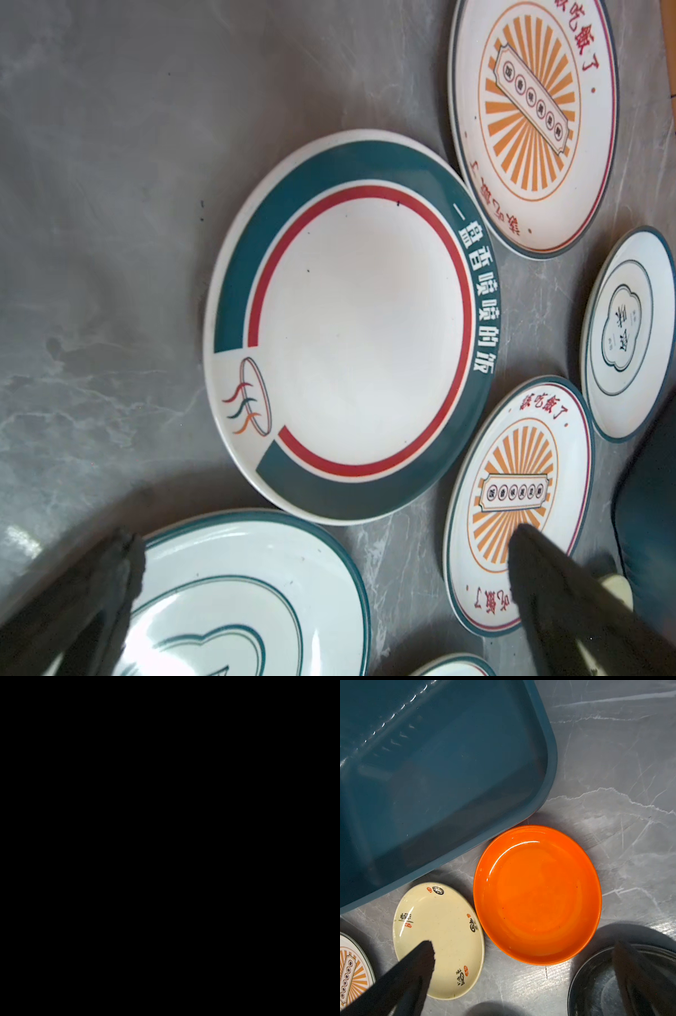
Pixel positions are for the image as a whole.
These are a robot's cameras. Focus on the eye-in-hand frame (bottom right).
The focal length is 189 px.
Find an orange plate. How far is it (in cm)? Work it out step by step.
Pixel: (536, 895)
Edge pixels: (480, 923), (594, 867)
Span in the image = sqrt((594 - 480)^2 + (923 - 867)^2) = 127 px
Physical span: about 15.3 cm
Depth = focal length * physical span / span in the image = 189 * 15.3 / 127 = 22.8 cm
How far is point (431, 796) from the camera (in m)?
0.267
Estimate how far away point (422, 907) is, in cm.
28.0
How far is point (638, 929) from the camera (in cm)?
20.3
